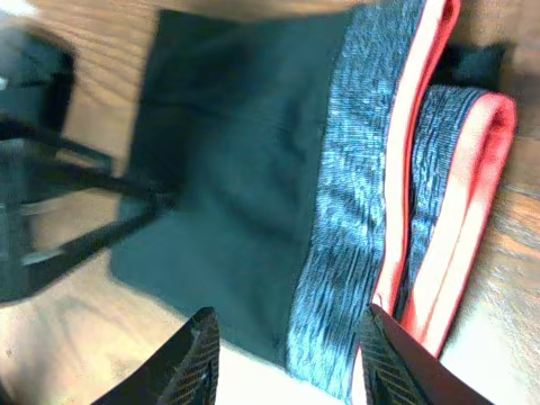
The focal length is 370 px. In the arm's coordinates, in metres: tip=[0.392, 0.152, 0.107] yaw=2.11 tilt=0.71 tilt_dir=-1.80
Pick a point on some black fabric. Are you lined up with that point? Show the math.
Black fabric: pixel (231, 123)
Going straight down, the gripper lands at: (392, 280)
Error right in the picture ≈ -0.116 m
Error up in the picture ≈ 0.095 m
Picture right, in the arm's axes = (cos(yaw), sin(yaw)) = (cos(2.11), sin(2.11)) = (-0.513, 0.858)
Picture up, in the arm's axes = (-sin(yaw), cos(yaw)) = (-0.858, -0.513)
Move = error right × picture right + error up × picture up = -0.116 × (-0.513, 0.858) + 0.095 × (-0.858, -0.513) = (-0.022, -0.148) m
Goal = tip + move = (0.392, 0.152) + (-0.022, -0.148) = (0.370, 0.004) m
Distance to move = √((-0.022)² + (-0.148)²) = 0.150 m
Lined up (within 0.02 m)? 0.150 ≥ 0.02, so no
